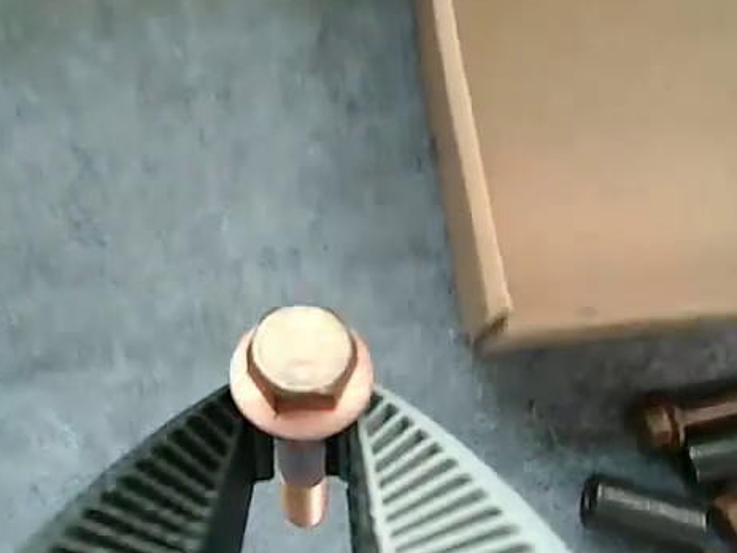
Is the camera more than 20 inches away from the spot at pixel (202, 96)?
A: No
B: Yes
A

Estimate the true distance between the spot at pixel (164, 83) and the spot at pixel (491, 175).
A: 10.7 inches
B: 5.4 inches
B

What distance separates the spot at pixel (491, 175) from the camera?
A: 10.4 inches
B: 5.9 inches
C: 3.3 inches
A

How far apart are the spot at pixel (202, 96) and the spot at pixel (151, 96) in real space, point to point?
0.8 inches

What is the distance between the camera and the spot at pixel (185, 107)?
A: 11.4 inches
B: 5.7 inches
A

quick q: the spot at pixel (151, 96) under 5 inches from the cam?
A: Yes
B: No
B

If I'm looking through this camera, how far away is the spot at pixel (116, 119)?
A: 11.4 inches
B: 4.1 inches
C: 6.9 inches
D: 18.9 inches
A

